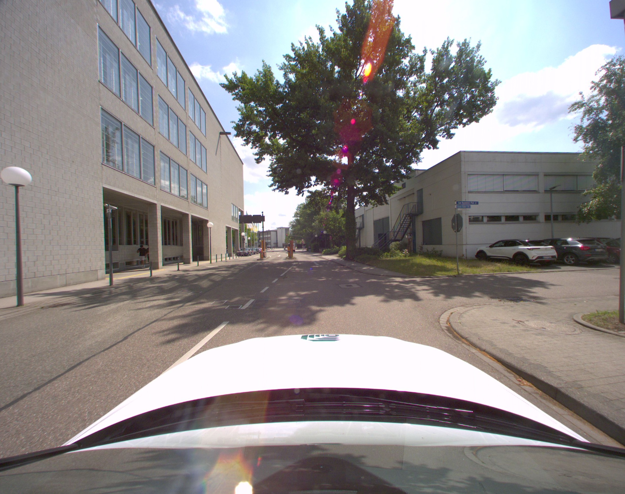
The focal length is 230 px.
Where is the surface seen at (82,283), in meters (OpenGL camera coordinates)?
(-10.82, -1.73, -10.80)

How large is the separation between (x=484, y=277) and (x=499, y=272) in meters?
2.08

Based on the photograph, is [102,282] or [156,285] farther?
[102,282]

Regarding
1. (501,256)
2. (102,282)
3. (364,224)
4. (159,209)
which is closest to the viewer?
(102,282)

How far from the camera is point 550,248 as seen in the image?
40.9 ft

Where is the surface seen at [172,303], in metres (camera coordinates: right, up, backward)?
(-3.94, -1.57, -6.39)

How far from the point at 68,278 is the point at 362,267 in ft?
46.5

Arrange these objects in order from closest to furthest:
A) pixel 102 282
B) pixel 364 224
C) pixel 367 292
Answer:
pixel 367 292 → pixel 102 282 → pixel 364 224

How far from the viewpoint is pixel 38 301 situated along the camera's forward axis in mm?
7272

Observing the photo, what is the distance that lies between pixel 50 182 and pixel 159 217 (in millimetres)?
7886

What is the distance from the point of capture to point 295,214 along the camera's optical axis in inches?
2888

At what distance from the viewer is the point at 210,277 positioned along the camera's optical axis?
12024mm

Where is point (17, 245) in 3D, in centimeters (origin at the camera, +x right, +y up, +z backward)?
(-1055, 2, -825)

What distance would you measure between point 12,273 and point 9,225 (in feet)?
5.39

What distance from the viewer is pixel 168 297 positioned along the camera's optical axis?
24.1ft

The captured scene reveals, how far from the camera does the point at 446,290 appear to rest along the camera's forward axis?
7.36m

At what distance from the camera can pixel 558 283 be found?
25.8 feet

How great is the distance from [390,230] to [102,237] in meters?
23.6

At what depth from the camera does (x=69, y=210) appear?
33.5 feet

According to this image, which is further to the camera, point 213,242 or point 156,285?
point 213,242

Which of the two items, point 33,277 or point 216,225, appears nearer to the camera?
point 33,277

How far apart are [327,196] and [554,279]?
63.2 feet

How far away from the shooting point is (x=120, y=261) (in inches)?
660
